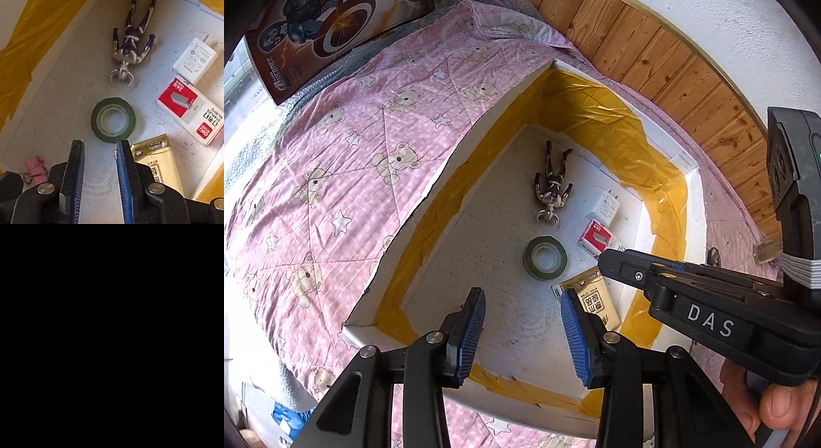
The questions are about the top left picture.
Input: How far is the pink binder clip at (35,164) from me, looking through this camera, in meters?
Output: 0.244 m
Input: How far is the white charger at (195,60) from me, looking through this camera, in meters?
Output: 0.201 m
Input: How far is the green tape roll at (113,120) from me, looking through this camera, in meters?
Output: 0.233 m
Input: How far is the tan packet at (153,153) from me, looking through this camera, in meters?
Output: 0.191 m
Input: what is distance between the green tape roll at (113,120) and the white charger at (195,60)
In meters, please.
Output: 0.107 m
